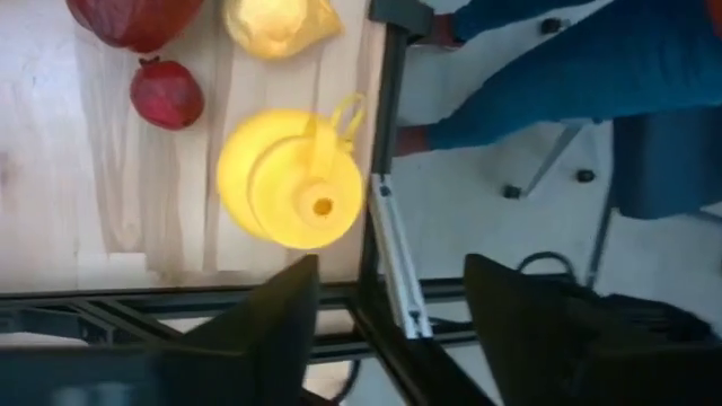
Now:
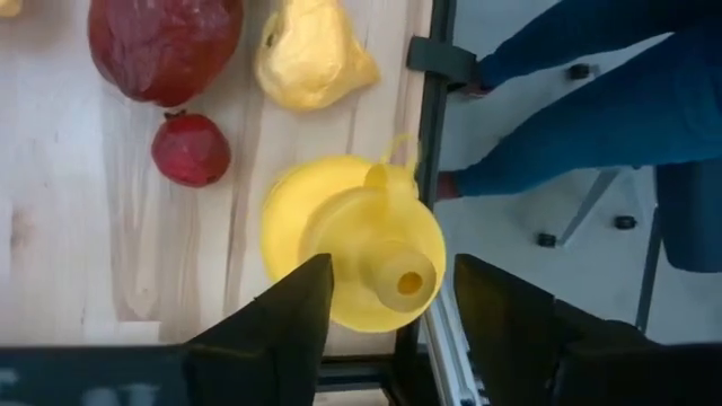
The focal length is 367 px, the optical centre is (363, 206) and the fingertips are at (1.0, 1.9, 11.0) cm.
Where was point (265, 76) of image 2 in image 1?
[234, 25]
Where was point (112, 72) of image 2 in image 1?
[87, 18]
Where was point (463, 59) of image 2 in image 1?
[421, 11]
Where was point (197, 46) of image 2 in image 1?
out of view
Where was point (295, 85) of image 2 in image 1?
[261, 34]
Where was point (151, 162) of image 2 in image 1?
[130, 106]
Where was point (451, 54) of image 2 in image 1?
[410, 6]
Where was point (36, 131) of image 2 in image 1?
[15, 74]
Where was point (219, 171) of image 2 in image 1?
[194, 116]
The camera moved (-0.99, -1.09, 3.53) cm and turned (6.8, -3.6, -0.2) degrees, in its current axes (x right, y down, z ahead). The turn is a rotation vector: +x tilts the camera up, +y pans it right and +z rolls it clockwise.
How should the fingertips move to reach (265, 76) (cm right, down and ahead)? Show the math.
In image 1: (234, 25)
Lens distortion: small
Without the rotation = (234, 25) rotated by (-6.8, 3.6, 0.2) degrees = (265, 79)
Shift in y = 79 - 76 = 3 px, too small to triangulate
Depth ≈ 24.1 cm
Right of the camera = (x - centre x) * depth / focal length = (265 - 363) * 24.1 / 367 = -6.4 cm
Down from the camera = (y - centre y) * depth / focal length = (76 - 206) * 24.1 / 367 = -8.5 cm
Offset = (right, down, depth) - fingertips = (-6.4, -8.5, 24.1) - (1.0, 1.9, 11.0) = (-7.4, -10.4, 13.1) cm
Between the fingers? no
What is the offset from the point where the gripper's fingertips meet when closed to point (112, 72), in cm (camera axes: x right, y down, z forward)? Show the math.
In image 1: (87, 18)
Lens distortion: small
Without the rotation = (87, 18) rotated by (-6.8, 3.6, 0.2) degrees = (134, 76)
Shift in x = 134 - 112 = 22 px
Pixels from centre = 134 - 363 = -229 px
Depth = (focal length * move right - pixels from centre * move ahead) / shift = (367 * (-0.99) - (-229) * 3.53) / 22 = (-363.33 - (-808.37)) / 22 = 445.04 / 22 = 20.2 cm
Right of the camera ≈ -14.0 cm
Down from the camera ≈ -7.5 cm
Offset = (right, down, depth) - fingertips = (-14.0, -7.5, 20.2) - (1.0, 1.9, 11.0) = (-15.0, -9.4, 9.2) cm
Between the fingers? no
